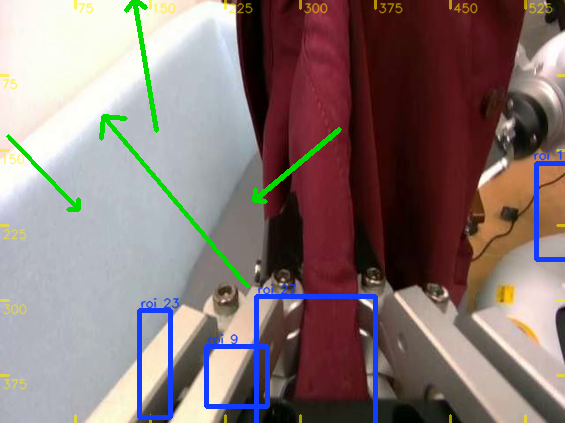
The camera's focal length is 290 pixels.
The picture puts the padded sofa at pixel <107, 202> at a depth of 55.8 cm.
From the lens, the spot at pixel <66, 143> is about 49.8 cm away.
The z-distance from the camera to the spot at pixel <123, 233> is 59.0 cm.
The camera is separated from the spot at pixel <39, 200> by 46.0 cm.
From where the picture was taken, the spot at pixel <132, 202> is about 60.6 cm away.
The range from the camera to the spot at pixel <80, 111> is 53.2 cm.
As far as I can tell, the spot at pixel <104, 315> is 55.7 cm from the camera.
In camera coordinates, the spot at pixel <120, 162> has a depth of 58.0 cm.
